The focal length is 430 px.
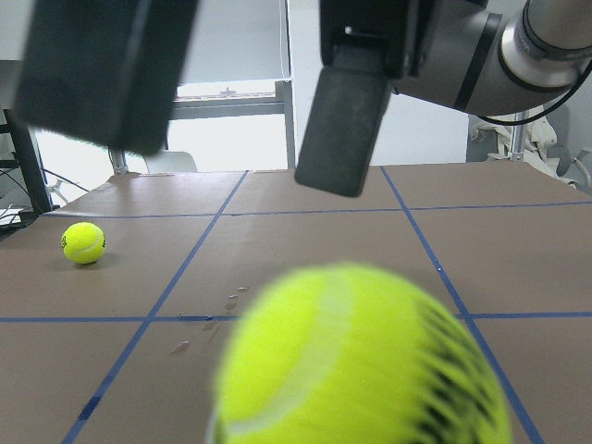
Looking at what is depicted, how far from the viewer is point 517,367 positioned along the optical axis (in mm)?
438

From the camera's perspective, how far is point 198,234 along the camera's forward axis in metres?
0.820

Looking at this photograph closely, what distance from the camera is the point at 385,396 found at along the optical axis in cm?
13.9

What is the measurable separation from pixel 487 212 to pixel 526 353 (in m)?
0.460

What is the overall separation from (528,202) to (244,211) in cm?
60.8

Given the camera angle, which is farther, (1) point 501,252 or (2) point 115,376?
(1) point 501,252

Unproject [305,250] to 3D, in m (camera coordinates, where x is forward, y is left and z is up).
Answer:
(0.730, -0.016, -0.045)

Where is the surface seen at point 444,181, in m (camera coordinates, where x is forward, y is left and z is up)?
(1.084, -0.374, 0.106)

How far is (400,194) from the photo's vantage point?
1.001 meters

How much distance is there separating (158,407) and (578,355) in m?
0.432

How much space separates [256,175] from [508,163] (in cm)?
72.5

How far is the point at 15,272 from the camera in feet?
2.291

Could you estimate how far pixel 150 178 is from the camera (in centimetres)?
124.2

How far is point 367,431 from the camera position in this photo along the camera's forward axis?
0.438ft

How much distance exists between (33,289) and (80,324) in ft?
0.503

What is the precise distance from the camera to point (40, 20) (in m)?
0.106

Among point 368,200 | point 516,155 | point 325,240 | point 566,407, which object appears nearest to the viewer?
point 566,407

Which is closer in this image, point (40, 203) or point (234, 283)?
point (234, 283)

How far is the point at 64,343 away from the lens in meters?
0.511

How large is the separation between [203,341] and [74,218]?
0.593m

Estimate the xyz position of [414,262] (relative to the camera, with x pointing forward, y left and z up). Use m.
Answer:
(0.672, -0.186, -0.060)

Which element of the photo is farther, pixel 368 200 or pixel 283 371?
pixel 368 200

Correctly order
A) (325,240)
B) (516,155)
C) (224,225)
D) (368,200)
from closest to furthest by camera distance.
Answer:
1. (325,240)
2. (224,225)
3. (368,200)
4. (516,155)
